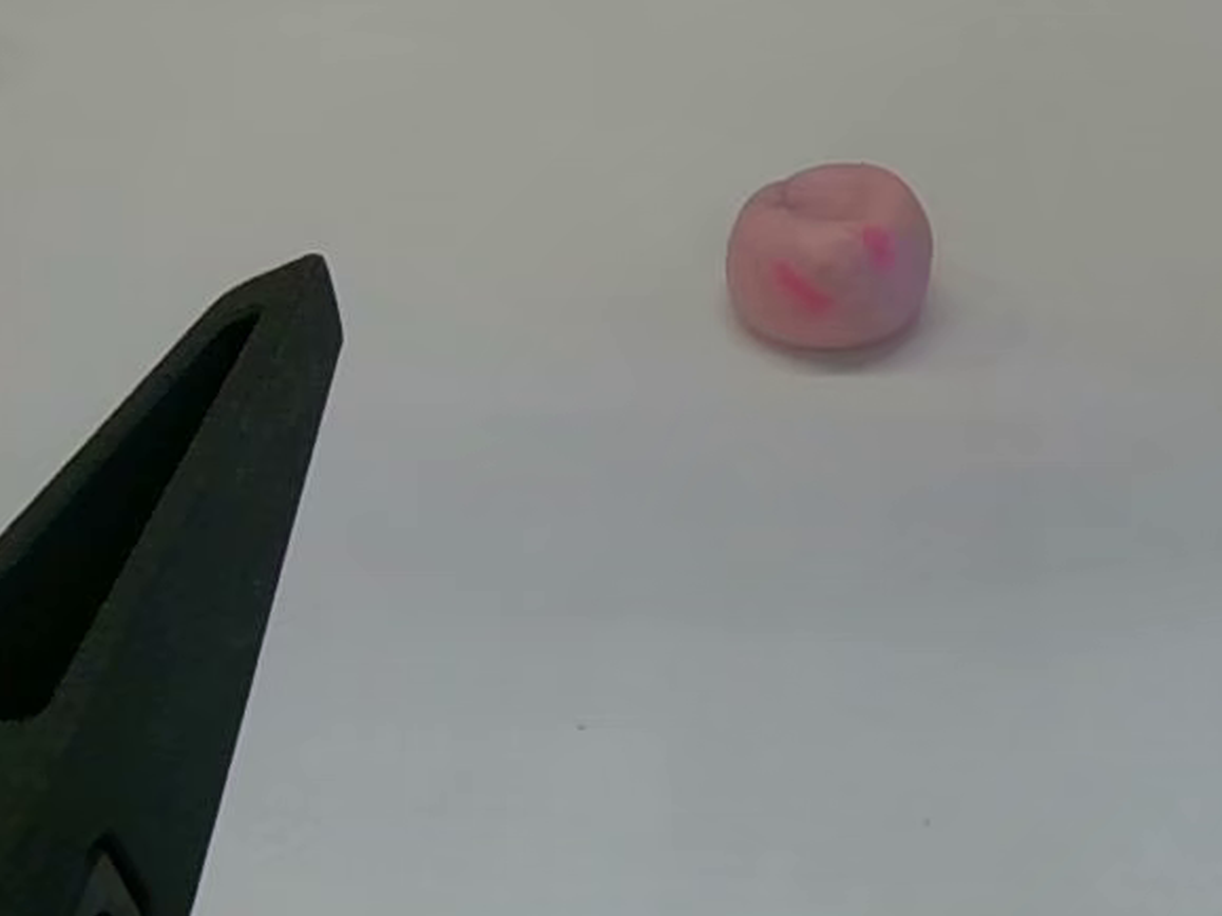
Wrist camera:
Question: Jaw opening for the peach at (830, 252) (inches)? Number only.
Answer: 2.4

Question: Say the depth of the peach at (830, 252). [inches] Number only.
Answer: 15.4

